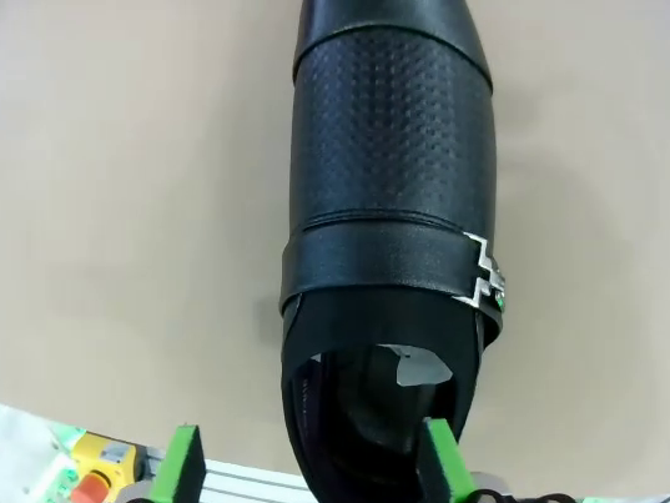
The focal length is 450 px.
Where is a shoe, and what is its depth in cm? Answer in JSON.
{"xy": [392, 187], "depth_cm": 14.2}
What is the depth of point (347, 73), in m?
0.146
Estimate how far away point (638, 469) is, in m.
0.245
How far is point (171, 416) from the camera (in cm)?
29.2
